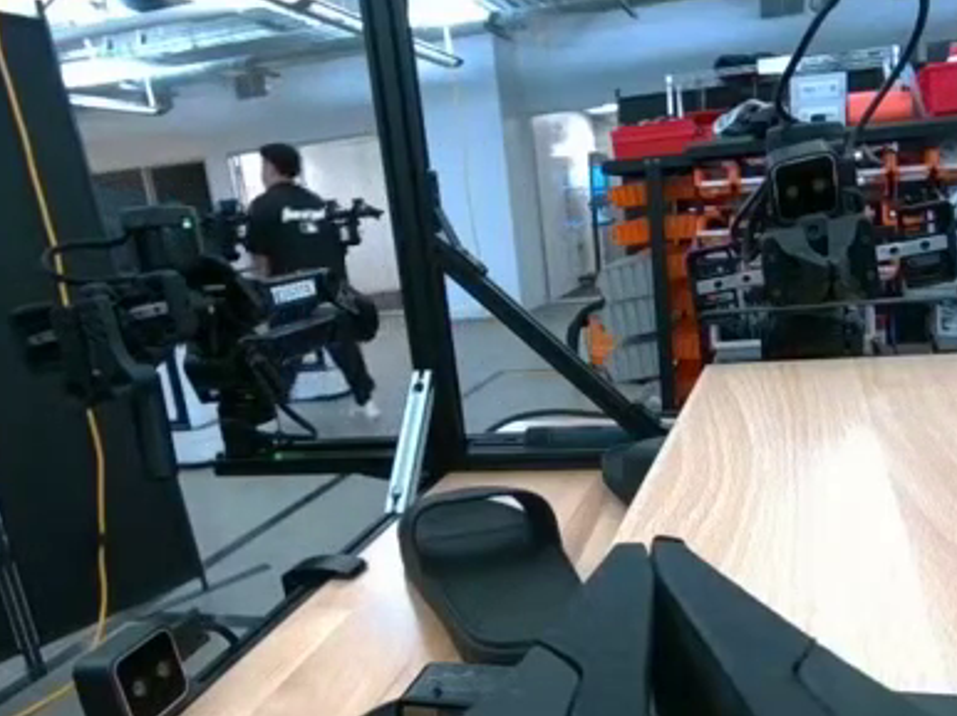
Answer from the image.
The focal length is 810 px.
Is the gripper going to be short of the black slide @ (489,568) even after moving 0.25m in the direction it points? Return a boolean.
true
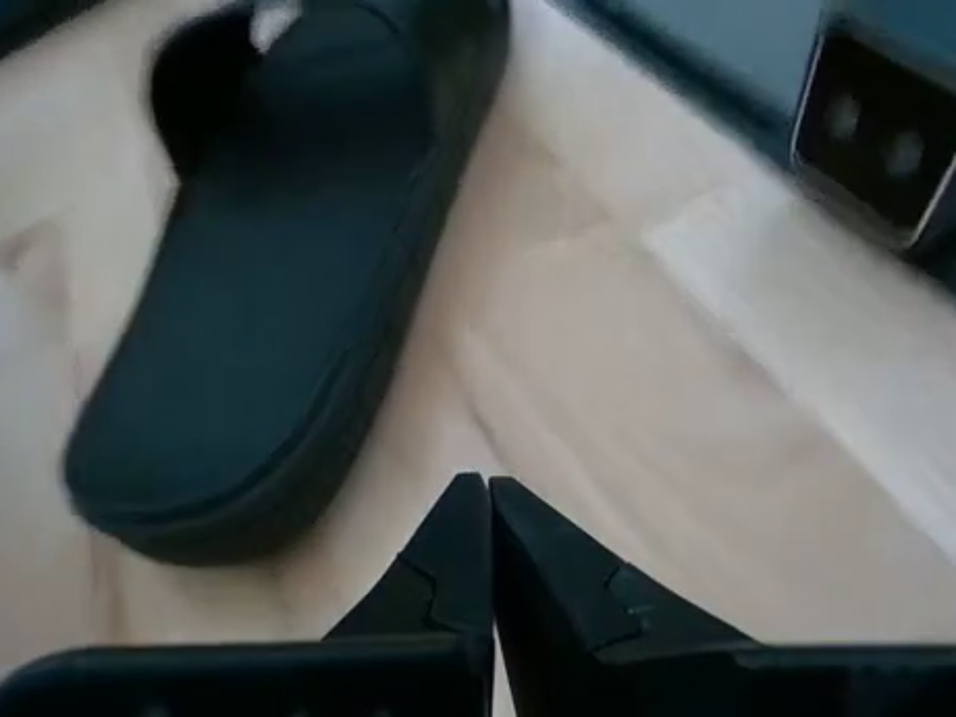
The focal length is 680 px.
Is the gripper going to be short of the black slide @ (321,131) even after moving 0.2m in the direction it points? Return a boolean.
false
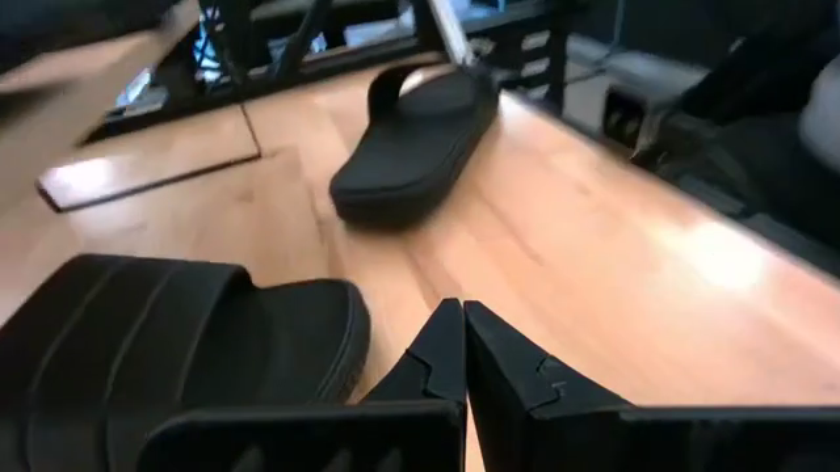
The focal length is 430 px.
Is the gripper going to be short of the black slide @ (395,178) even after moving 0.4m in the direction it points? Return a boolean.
false
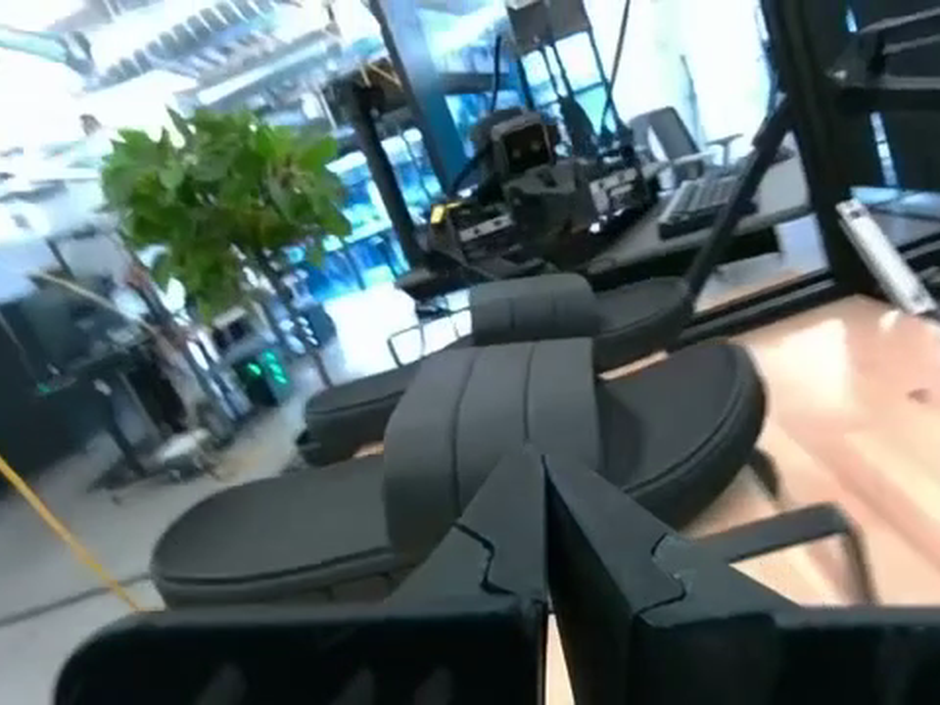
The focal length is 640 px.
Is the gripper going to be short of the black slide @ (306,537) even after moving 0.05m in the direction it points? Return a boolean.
true
